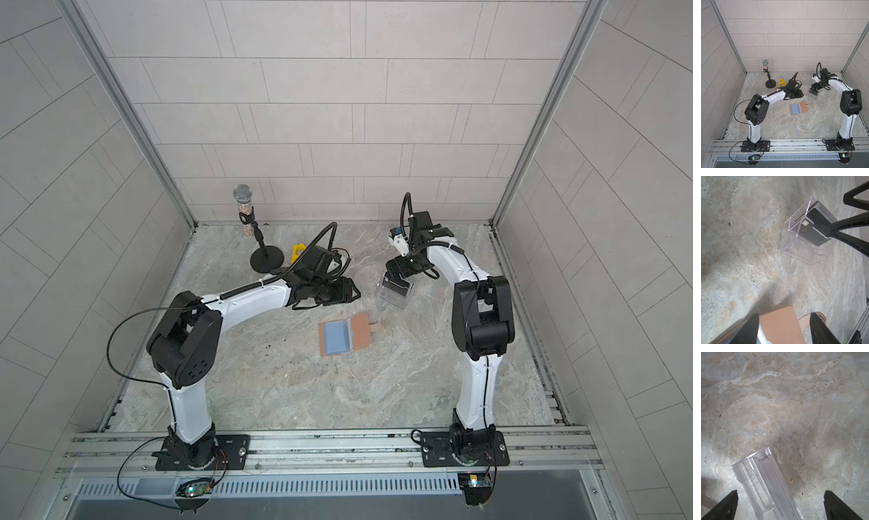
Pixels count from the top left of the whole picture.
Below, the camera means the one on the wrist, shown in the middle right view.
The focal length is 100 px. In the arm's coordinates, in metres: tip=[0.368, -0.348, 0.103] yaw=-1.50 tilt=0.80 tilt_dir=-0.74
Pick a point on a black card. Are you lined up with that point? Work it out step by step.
Black card: pixel (815, 228)
Going straight down, the gripper lands at: (754, 294)
Error right in the image: about 0.087 m
Error up in the image: about 0.107 m
Image right, in the arm's axes = (cos(yaw), sin(yaw)) = (cos(-1.50), sin(-1.50)) = (0.071, -0.997)
Image up, in the arm's axes = (-sin(yaw), cos(yaw)) = (0.997, 0.071)
Move = error right * image right + error up * image up = 0.087 * (0.071, -0.997) + 0.107 * (0.997, 0.071) = (0.113, -0.079) m
Goal = tip + move = (0.368, -0.348) + (0.113, -0.079) = (0.481, -0.427) m
Length of the move = sqrt(0.113^2 + (-0.079)^2) = 0.138 m
Lined up (within 0.02 m)? 0.138 >= 0.02, so no
